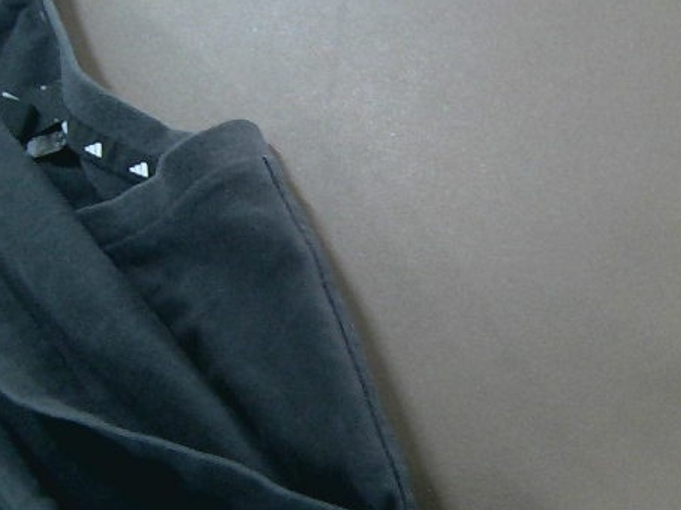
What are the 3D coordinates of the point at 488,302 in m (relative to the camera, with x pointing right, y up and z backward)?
(0.040, -0.013, -0.187)

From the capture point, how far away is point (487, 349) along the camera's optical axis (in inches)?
7.21

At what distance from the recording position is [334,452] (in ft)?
0.586

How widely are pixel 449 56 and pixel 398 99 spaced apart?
2.1 cm

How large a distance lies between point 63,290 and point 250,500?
0.091m

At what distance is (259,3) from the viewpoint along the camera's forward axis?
0.253 m

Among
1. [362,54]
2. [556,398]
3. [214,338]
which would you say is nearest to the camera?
[556,398]

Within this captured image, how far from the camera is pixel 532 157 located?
196 mm

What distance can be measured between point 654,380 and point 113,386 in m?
0.149

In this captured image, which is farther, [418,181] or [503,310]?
[418,181]

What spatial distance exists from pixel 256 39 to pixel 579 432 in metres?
0.170

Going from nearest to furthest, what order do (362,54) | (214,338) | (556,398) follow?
(556,398) < (214,338) < (362,54)

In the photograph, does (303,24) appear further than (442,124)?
Yes

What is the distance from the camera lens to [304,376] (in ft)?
0.619

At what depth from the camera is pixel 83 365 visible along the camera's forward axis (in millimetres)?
212

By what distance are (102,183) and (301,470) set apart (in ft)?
0.403

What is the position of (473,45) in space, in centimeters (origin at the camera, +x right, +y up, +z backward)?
(4.2, 6.5, -21.4)

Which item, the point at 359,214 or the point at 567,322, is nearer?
the point at 567,322

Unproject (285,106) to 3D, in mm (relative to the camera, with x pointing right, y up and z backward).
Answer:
(-19, 50, -234)

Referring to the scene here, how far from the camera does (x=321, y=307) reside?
0.630 feet

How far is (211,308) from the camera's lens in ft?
0.683

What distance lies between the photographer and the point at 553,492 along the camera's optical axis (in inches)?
6.55

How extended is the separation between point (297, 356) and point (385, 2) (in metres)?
0.124
